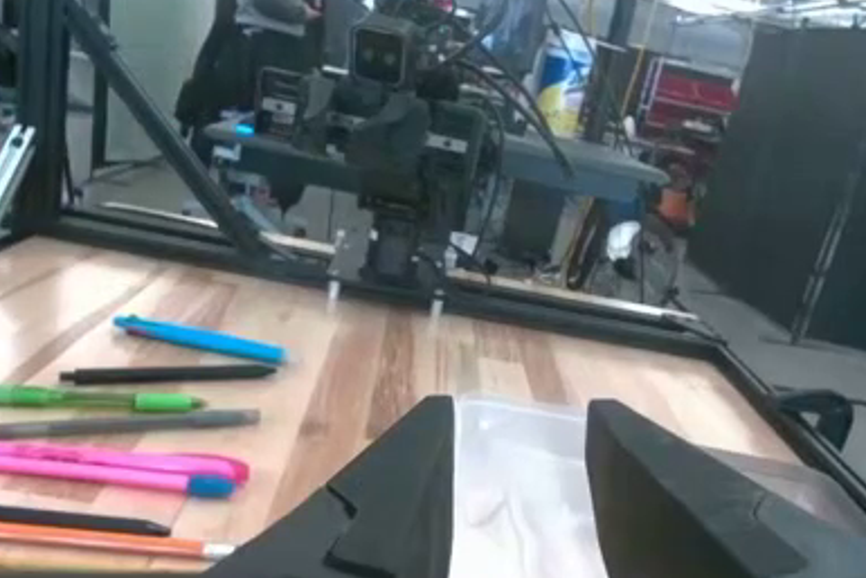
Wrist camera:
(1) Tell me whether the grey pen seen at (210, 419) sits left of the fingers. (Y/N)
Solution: Y.
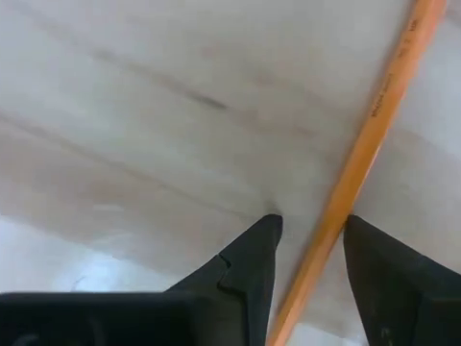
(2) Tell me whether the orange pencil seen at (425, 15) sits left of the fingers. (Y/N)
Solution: N.
